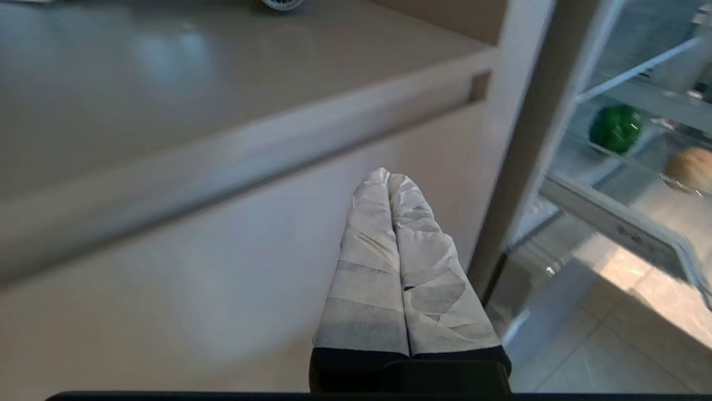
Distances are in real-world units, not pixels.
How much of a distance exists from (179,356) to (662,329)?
1.61 m

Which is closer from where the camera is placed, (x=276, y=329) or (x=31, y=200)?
(x=31, y=200)

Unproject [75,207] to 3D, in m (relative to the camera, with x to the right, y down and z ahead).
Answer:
(-0.130, 0.002, 0.166)

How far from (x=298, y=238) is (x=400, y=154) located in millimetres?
106

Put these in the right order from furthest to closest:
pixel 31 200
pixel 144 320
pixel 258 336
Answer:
1. pixel 258 336
2. pixel 144 320
3. pixel 31 200

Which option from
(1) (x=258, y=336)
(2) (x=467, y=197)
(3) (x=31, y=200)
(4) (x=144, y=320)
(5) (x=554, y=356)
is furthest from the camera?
(5) (x=554, y=356)

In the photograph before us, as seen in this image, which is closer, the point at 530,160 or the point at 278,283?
the point at 278,283

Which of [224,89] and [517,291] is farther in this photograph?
[517,291]

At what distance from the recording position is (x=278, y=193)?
9.50 inches

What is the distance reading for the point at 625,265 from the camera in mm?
1453

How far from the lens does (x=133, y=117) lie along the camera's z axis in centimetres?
20.7

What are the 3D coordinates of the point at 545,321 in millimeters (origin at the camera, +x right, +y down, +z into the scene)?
(434, 268, 821)

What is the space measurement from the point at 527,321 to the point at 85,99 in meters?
0.72

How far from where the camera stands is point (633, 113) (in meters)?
0.60

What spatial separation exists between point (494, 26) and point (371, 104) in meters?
0.14

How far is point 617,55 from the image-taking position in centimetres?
45.0

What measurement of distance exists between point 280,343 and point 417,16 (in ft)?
1.13

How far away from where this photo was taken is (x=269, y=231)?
25.5 cm

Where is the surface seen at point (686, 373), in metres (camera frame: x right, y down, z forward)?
(1.068, 0.551, 1.161)

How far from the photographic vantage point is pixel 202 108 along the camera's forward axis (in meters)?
0.21

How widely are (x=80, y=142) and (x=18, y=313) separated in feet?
0.30

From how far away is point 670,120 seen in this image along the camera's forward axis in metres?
0.72

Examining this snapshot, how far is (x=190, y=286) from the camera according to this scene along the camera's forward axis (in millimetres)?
239
